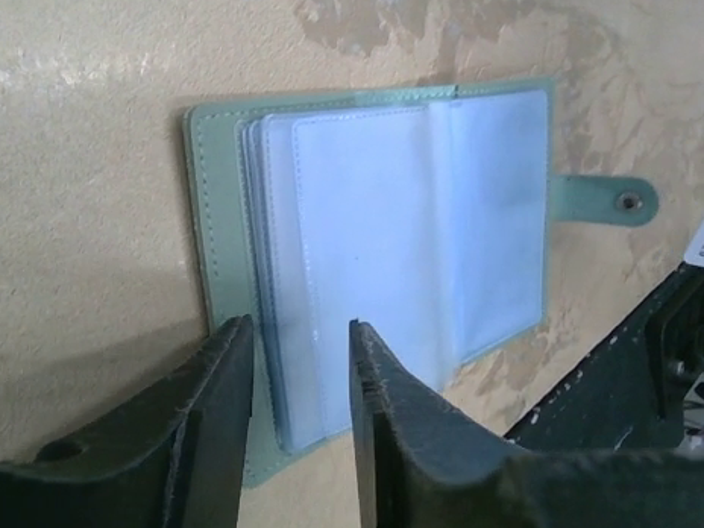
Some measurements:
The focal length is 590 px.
(1) Let me know the depth of the holder at (375,266). Spell it out.
Solution: Eighteen centimetres
(2) Let me know the depth of the surface at (560,333). Spell it out.
Solution: Thirty centimetres
(3) Let me know the depth of the surface at (510,147). Spell it out.
Solution: Twenty-two centimetres
(4) Let me know the depth of the surface at (255,84). Spell it out.
Solution: Sixteen centimetres
(5) Let me know the depth of the surface at (427,50). Spell it out.
Solution: Twenty centimetres
(6) Let me know the depth of the surface at (487,146). Spell it out.
Solution: Twenty-one centimetres
